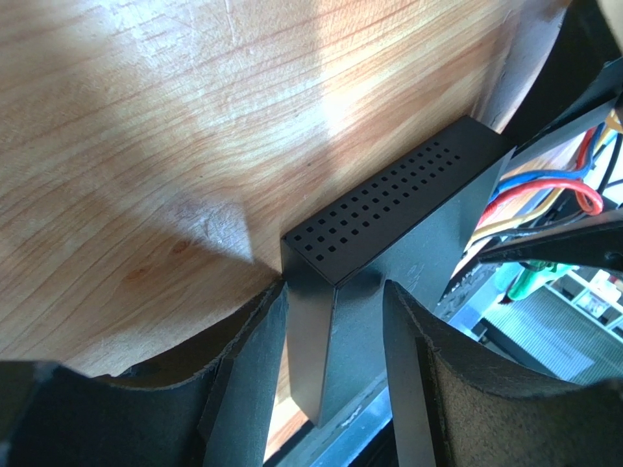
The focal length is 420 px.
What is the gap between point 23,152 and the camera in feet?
0.213

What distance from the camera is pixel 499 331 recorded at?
4.311 m

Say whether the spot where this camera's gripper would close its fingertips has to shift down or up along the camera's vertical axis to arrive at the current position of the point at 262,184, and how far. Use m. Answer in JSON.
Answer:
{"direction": "up", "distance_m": 0.033}

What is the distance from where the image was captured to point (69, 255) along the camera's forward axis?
0.270 feet

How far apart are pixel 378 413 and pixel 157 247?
1.916 feet

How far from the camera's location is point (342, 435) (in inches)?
19.08

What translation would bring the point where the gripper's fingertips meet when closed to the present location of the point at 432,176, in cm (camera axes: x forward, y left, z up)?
(0.2, -3.7, 4.1)

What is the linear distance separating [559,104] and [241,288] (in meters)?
0.127

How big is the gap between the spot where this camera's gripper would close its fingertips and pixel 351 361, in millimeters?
53

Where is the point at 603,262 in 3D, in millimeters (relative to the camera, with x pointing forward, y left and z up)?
(148, -107, -11)

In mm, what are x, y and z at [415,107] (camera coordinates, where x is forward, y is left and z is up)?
(140, -35, 42)

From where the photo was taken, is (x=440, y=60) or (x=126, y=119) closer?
(x=126, y=119)

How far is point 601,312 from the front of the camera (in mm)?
3991

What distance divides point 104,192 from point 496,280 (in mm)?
649

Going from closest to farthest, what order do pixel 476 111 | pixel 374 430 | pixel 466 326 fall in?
pixel 476 111
pixel 374 430
pixel 466 326

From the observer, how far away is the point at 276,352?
0.128 meters

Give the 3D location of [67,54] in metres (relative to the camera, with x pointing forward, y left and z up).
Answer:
(0.061, 0.034, 0.025)

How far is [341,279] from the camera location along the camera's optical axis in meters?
0.123

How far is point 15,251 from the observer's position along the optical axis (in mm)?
74

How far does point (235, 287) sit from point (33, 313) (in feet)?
0.183

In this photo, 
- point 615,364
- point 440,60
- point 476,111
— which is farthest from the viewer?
point 615,364

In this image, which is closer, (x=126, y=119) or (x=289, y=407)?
(x=126, y=119)

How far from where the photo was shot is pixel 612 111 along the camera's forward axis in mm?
173

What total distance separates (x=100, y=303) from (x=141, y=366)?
0.028 m

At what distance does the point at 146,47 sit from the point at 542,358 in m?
4.917

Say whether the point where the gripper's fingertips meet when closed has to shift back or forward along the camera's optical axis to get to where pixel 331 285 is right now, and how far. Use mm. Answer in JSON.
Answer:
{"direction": "back", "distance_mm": 26}
